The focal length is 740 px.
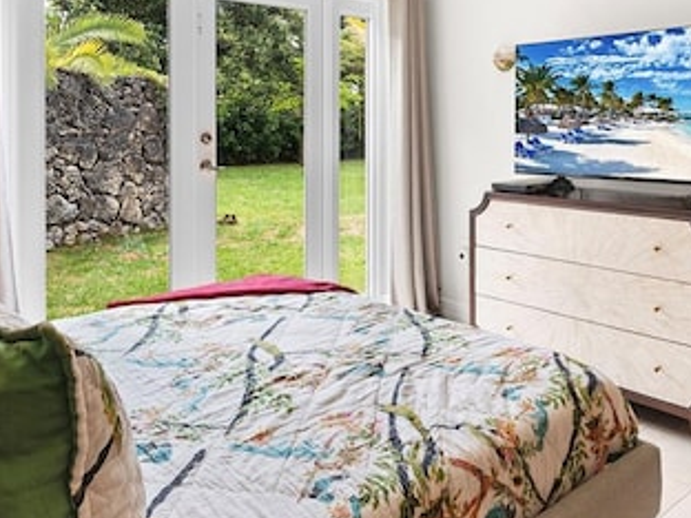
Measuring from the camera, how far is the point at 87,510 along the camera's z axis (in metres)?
1.06

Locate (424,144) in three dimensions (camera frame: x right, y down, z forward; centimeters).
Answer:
(47, -69, 442)

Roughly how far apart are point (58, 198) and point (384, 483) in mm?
2501

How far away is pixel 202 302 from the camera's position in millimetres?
2670

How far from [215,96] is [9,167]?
108 centimetres

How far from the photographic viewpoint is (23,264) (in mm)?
3250

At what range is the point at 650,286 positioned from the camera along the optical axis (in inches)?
119

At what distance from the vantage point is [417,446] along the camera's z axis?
1.51 meters

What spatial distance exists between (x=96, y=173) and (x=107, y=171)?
2.1 inches

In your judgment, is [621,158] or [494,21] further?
[494,21]

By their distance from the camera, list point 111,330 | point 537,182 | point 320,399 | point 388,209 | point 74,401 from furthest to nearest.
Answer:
point 388,209, point 537,182, point 111,330, point 320,399, point 74,401

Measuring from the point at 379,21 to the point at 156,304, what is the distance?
8.36 feet

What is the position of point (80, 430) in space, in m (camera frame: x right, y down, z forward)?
(-0.37, 0.24, 1.03)

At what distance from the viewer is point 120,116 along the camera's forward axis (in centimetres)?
348

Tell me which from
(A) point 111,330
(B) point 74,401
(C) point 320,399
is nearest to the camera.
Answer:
(B) point 74,401

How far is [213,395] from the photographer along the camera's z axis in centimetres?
182

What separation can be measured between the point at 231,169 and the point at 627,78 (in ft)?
6.52

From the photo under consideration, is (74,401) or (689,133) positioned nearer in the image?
(74,401)

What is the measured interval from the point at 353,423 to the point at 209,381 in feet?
1.51

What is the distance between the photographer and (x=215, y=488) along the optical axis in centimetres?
138

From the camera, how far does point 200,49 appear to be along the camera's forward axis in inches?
145

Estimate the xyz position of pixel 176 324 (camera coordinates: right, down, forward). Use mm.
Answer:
(-550, 211, 2404)

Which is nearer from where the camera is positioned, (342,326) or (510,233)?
(342,326)
